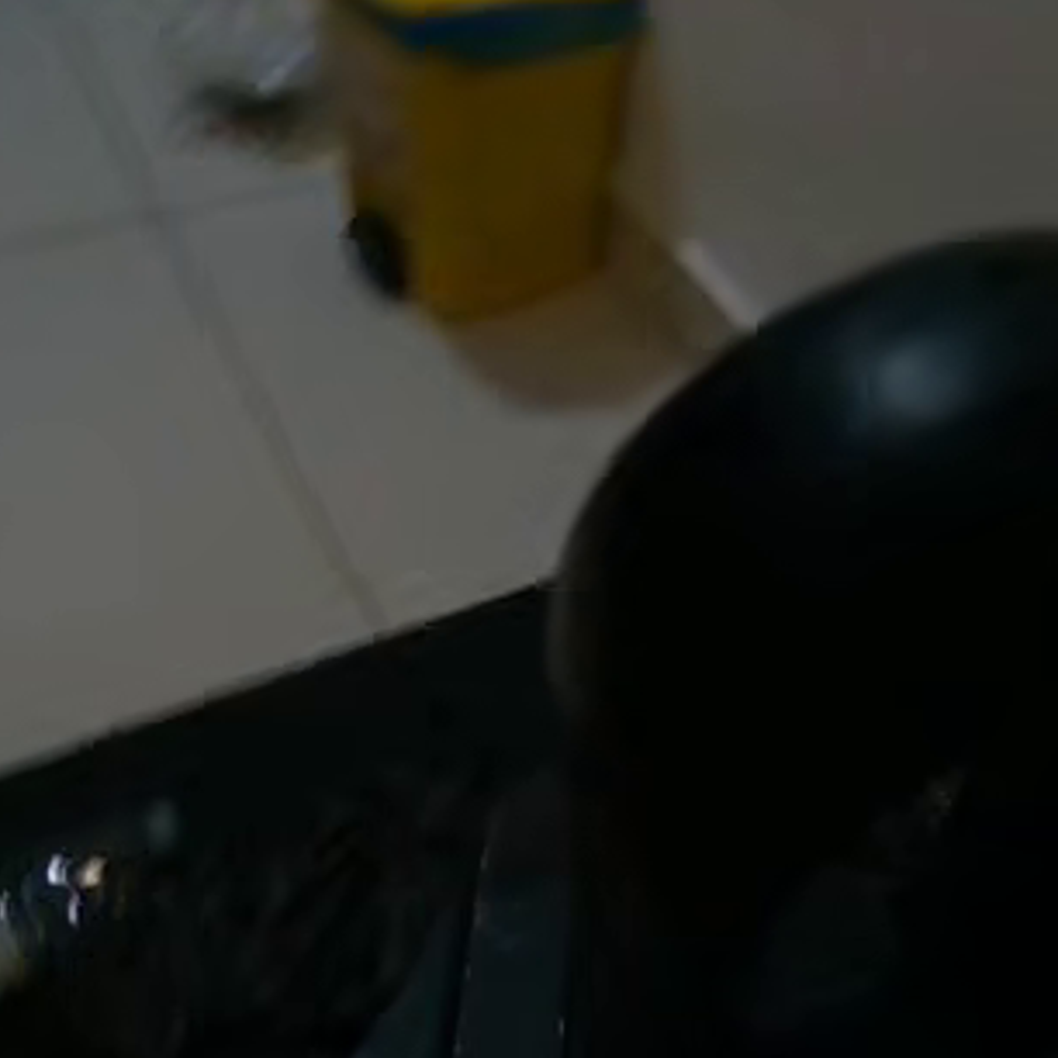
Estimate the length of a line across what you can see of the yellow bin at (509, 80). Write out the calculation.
True size ≈ 23.5 cm
Edges: (339, 109), (626, 61)
Size in pixels = √((626 - 339)² + (109 - 61)²) = 291 px
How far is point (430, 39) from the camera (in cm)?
95.5
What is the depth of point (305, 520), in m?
1.020
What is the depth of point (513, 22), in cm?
97.8
